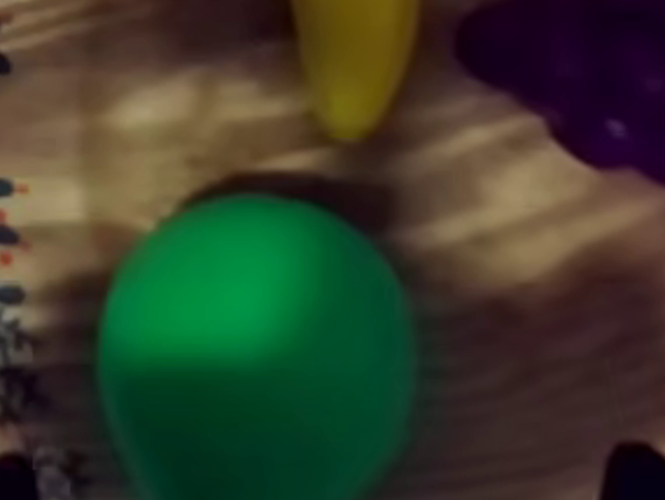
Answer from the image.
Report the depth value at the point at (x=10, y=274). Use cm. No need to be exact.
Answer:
Depth: 20 centimetres.
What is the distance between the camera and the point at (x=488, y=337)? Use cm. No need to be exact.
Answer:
Looks like 20 centimetres.
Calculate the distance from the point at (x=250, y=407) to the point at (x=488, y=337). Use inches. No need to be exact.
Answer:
Roughly 3 inches.
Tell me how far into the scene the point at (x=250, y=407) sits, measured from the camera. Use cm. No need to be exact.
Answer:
15 centimetres from the camera.
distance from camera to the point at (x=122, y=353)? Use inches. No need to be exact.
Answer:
Roughly 6 inches.
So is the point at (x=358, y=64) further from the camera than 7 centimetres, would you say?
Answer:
Yes.
